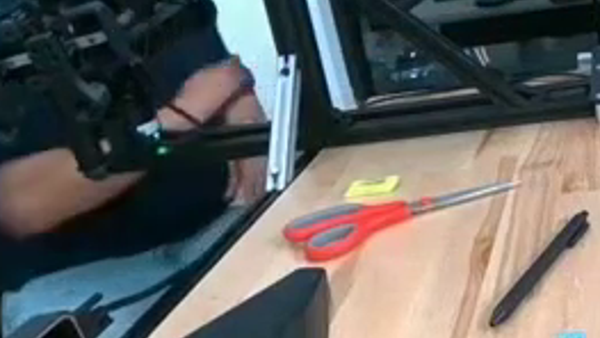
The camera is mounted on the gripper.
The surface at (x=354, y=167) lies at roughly 745 mm from the camera.
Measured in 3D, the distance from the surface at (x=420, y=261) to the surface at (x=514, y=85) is 293 mm.
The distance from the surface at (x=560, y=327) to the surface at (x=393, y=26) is 417 mm.
